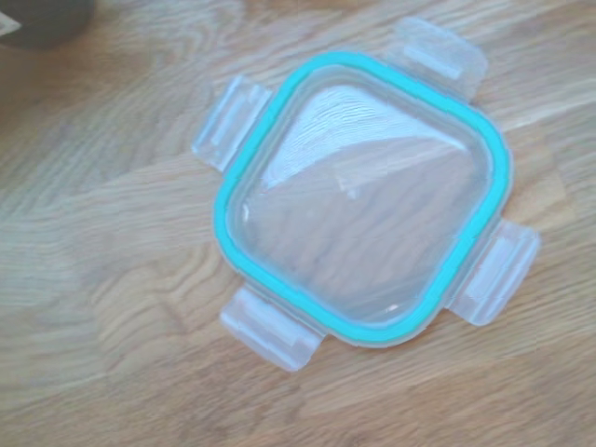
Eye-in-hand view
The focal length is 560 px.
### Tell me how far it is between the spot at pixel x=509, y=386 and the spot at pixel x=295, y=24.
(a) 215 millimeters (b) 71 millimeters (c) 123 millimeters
a

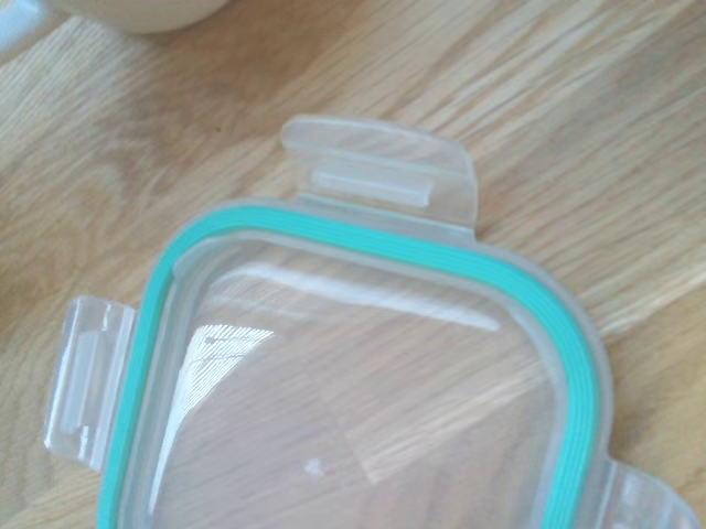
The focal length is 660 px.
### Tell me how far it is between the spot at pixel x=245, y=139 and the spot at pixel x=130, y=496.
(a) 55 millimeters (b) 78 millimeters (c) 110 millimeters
c

